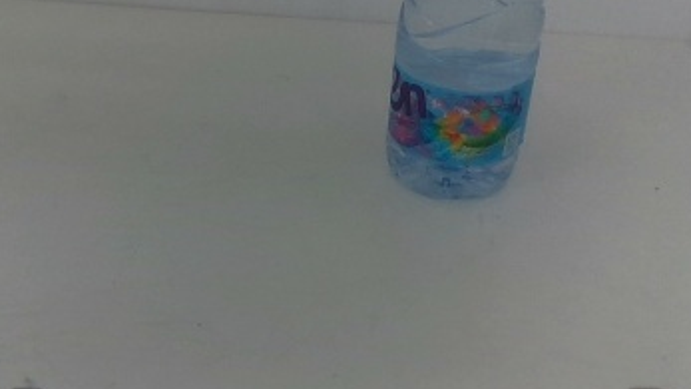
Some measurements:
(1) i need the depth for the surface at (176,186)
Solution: 43.9cm
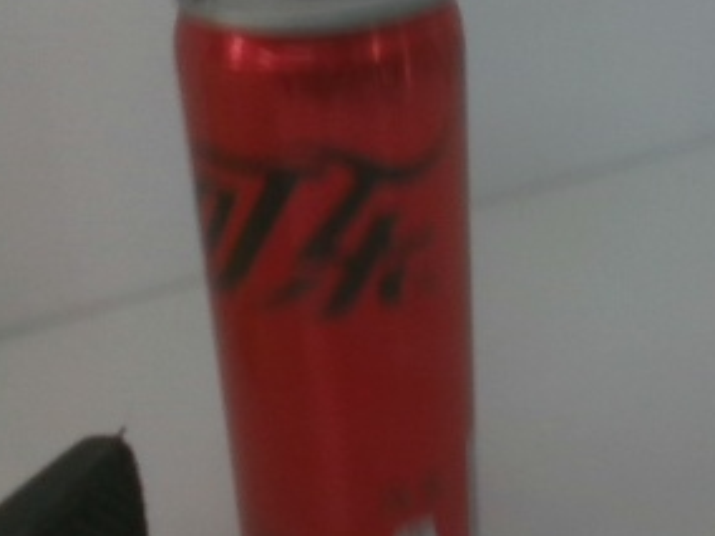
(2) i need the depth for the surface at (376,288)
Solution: 21.8cm
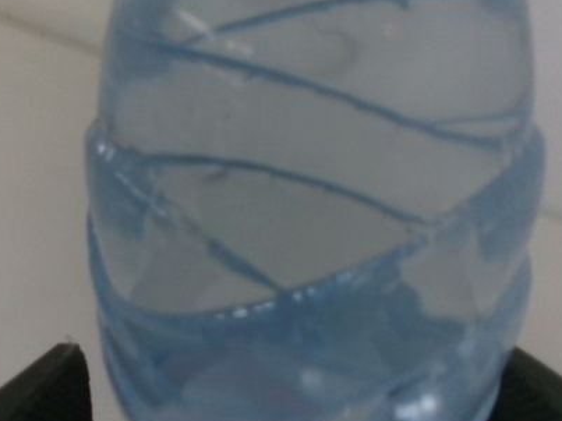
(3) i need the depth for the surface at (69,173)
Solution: 22.4cm
